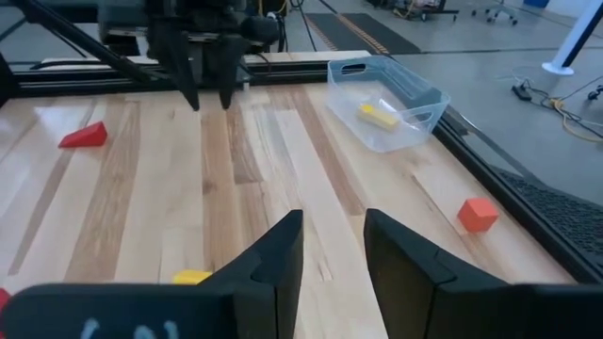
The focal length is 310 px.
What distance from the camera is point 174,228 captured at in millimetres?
358

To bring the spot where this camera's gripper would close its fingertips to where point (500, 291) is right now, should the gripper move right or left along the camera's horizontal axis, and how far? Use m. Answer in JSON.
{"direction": "right", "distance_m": 0.016}

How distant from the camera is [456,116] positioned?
8.522ft

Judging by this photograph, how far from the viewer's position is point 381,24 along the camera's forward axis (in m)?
4.557

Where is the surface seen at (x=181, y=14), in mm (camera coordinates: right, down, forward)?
(-125, -157, 302)

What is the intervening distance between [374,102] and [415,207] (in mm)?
287

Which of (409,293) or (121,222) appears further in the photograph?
(121,222)

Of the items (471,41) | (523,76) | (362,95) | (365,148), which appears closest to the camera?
(365,148)

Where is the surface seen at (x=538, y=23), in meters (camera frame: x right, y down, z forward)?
(4.032, -2.584, 5.223)

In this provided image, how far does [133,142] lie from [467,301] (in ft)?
1.716

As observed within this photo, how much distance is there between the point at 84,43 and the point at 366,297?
1.953 ft

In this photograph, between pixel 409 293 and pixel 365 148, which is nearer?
pixel 409 293

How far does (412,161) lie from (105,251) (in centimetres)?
43.6

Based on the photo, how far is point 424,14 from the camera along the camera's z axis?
5.035 meters

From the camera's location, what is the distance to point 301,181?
438mm

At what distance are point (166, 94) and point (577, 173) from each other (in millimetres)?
2684

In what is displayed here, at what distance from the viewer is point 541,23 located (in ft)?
17.126

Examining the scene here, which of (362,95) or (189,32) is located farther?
(362,95)

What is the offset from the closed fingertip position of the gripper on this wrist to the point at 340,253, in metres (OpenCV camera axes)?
(0.029, 0.076, 0.242)

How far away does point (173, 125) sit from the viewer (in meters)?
0.516

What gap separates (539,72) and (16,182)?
182.78 inches

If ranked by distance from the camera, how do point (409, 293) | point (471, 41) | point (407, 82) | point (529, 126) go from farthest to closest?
point (471, 41)
point (529, 126)
point (407, 82)
point (409, 293)

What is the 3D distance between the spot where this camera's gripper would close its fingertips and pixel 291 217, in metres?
0.020

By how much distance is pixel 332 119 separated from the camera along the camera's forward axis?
57.4 centimetres

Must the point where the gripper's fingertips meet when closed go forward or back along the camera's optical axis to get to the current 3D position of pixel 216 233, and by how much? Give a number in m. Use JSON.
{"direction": "forward", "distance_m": 0.249}

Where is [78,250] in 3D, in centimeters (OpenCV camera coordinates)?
(-24.6, 8.6, 32.5)

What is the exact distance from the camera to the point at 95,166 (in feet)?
1.401
